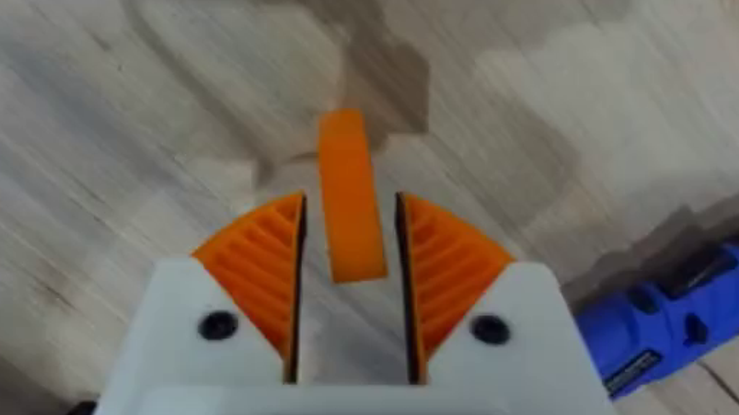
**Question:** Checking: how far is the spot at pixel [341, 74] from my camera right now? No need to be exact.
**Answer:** About 24 cm.

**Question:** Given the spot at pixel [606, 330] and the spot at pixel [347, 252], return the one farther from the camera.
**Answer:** The spot at pixel [606, 330] sits farther back.

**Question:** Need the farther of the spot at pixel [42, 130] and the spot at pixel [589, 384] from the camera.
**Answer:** The spot at pixel [42, 130], by depth.

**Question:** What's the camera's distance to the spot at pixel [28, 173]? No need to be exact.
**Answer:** I'd say 25 cm.

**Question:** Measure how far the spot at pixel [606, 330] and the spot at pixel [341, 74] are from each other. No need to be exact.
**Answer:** Best guess: 18 cm.

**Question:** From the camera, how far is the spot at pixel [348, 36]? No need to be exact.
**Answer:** The camera is 23 cm from the spot at pixel [348, 36].

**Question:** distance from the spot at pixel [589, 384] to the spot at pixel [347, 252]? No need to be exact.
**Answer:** It comes to 9 cm.

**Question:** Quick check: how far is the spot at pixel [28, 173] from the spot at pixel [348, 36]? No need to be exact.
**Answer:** Best guess: 17 cm.

